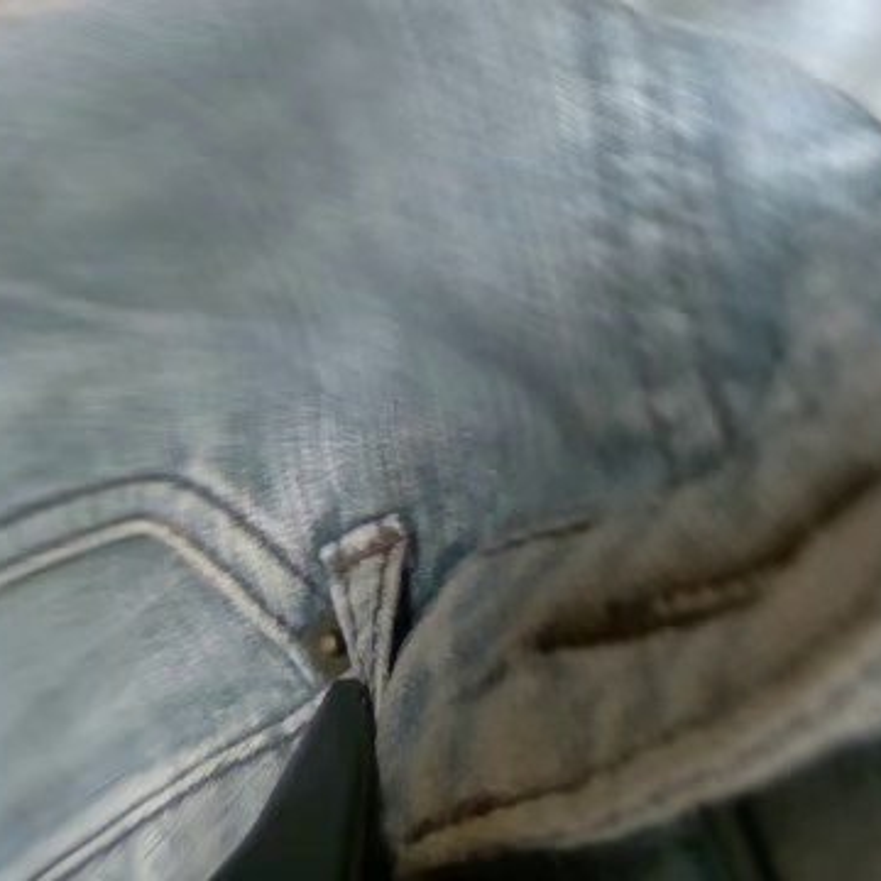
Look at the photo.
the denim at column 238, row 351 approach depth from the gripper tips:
2.4in
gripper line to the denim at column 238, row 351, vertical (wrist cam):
up: 1.0in
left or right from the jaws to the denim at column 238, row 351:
left
